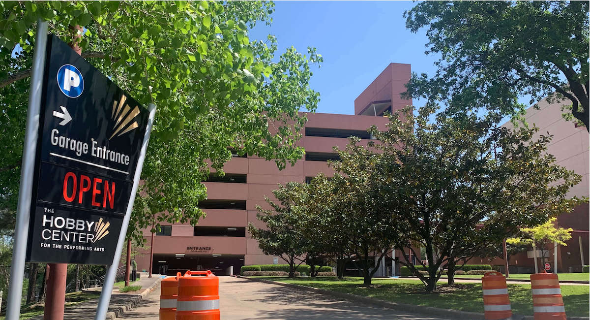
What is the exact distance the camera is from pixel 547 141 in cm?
1845

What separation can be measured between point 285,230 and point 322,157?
25372mm

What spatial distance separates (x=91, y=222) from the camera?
4367mm

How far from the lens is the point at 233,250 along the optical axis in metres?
59.6

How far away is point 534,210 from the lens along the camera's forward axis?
18.9m

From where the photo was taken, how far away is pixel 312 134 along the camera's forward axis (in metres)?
66.1

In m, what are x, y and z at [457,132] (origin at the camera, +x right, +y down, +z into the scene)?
(6.21, -1.07, 19.17)

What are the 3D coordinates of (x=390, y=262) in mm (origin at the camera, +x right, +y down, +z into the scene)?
(11784, 12636, 61906)

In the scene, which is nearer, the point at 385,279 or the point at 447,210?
the point at 447,210

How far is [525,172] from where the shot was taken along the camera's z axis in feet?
61.6

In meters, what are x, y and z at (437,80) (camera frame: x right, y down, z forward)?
(5.32, -2.96, 18.62)

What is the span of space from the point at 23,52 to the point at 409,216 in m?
14.4

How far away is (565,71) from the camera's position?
1655cm

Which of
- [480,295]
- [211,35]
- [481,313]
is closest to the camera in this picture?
[211,35]

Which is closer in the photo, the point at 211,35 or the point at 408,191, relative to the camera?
the point at 211,35

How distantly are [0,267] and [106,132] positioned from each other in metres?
32.3

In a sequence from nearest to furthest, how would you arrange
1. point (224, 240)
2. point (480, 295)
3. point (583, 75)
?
point (583, 75) → point (480, 295) → point (224, 240)

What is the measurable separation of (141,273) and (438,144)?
47685 millimetres

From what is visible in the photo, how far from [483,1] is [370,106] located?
184 feet

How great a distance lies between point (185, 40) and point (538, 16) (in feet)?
44.1

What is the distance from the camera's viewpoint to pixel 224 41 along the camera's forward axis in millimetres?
6266

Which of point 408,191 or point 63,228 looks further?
point 408,191

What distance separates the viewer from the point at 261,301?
1888 cm
